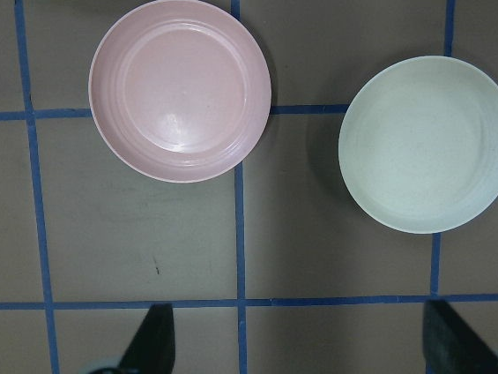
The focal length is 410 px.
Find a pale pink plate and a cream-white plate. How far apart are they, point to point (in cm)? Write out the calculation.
Pale pink plate: at (179, 89), depth ≈ 47.2 cm
Cream-white plate: at (426, 143), depth ≈ 48.0 cm
Gap in the image plane ≈ 29.5 cm
Depth gap = 48.0 - 47.2 = 0.8 cm
Straight-line distance = sqrt(gap in the image plane^2 + depth gap^2) = sqrt(29.5^2 + 0.8^2) = 29.5 cm
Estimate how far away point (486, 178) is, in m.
0.477
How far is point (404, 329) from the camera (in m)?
0.523
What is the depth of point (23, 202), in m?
0.495
